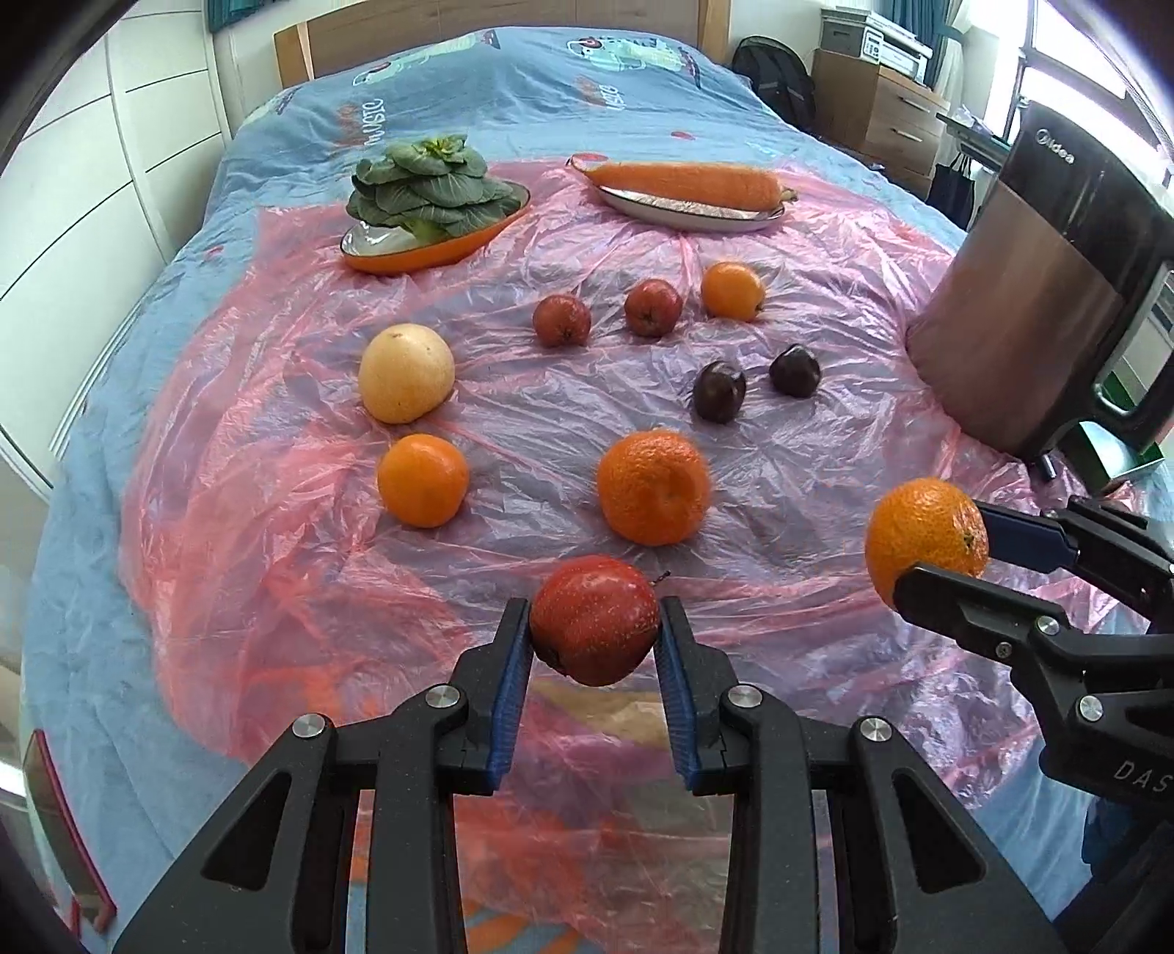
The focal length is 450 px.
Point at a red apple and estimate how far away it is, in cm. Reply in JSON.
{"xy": [596, 614], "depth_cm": 10.1}
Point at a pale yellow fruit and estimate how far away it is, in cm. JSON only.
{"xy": [405, 369], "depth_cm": 19.7}
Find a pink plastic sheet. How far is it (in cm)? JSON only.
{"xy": [271, 574], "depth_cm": 14.5}
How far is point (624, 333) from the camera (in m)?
0.246
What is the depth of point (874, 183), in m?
0.562
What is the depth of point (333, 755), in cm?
6.1
